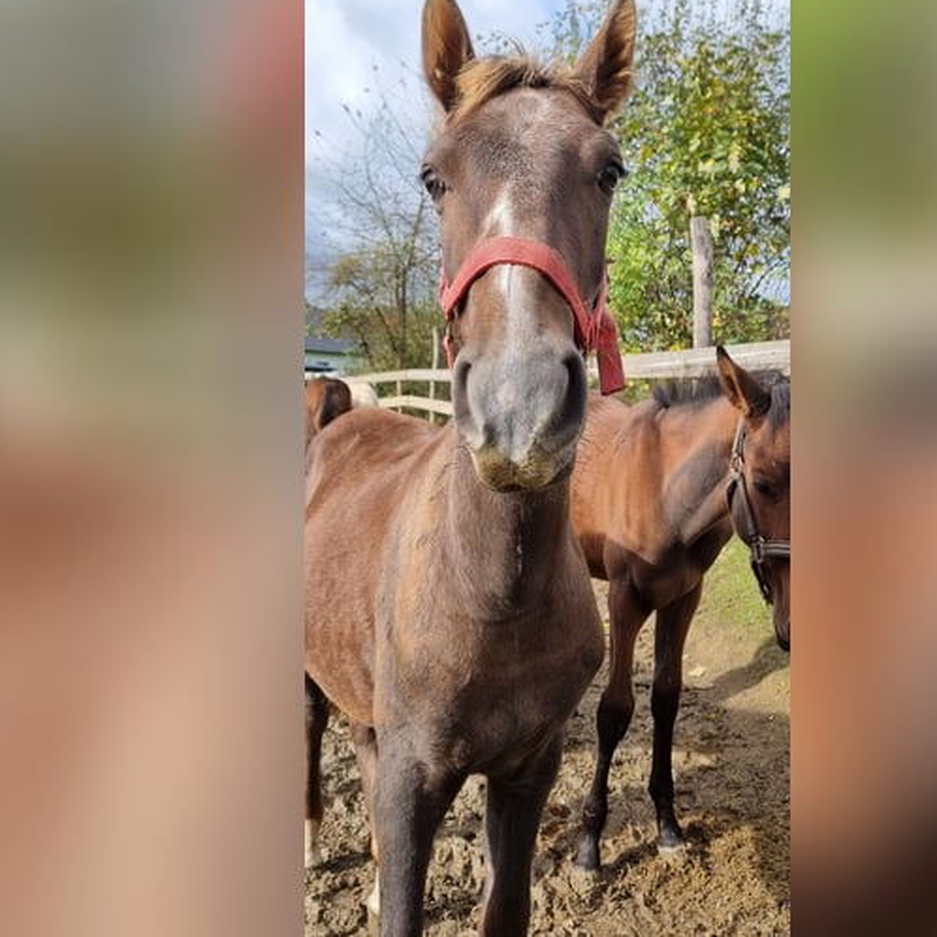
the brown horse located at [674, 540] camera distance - 7.9 feet
